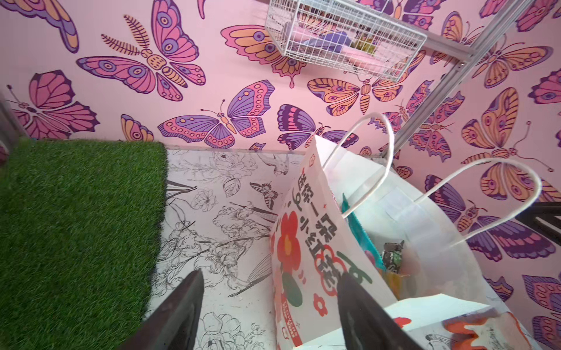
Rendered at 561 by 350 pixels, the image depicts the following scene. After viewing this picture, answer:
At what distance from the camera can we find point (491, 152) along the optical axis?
0.596 metres

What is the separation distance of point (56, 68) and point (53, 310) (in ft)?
1.394

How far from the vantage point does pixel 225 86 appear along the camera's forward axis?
0.510m

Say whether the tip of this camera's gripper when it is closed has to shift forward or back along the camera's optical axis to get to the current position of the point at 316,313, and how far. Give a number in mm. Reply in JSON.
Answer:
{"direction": "forward", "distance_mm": 134}

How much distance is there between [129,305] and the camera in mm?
312

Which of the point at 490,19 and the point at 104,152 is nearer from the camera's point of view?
the point at 104,152

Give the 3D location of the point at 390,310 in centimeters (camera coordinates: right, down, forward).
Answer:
(10.1, 11.0, 16.6)

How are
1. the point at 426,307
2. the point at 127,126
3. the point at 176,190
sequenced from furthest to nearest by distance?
the point at 127,126 > the point at 176,190 > the point at 426,307

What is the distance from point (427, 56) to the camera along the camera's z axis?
0.608 meters

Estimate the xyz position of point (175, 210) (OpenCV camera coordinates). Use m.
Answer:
(-0.216, 0.082, 0.445)

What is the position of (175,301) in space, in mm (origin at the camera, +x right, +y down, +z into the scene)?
(-33, 43, 69)

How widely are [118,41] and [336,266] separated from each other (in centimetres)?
54.3

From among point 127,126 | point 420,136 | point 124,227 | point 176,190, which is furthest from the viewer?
point 420,136

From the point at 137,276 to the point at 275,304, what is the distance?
0.243 m

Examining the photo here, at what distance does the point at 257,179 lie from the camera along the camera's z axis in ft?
1.880

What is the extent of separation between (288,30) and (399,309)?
36.8cm

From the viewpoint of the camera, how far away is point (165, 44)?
41.9cm

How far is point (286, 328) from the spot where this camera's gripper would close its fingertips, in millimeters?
255

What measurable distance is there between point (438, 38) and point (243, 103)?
58.9 cm

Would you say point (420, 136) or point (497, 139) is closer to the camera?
point (497, 139)

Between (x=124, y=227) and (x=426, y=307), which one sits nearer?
(x=426, y=307)

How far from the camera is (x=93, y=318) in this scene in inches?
11.54

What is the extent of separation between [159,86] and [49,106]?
0.242 meters

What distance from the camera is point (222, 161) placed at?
22.94 inches

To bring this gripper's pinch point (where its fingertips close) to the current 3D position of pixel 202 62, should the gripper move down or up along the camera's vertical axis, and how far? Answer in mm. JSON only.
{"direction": "up", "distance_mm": 289}

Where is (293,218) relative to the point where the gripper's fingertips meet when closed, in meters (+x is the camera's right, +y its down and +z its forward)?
(0.035, 0.018, 0.212)

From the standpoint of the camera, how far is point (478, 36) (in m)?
0.608
